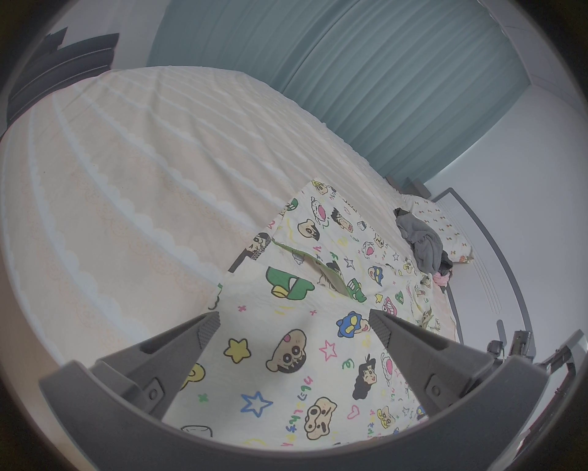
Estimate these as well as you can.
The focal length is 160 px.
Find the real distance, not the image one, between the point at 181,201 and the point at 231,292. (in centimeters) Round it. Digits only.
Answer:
12
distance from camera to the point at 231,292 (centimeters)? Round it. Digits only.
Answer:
12
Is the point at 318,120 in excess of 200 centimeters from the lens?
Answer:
Nope.
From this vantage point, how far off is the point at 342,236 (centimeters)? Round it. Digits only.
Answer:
29
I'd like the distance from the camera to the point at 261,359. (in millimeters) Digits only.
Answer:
114
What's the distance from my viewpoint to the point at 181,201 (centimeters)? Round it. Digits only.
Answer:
15
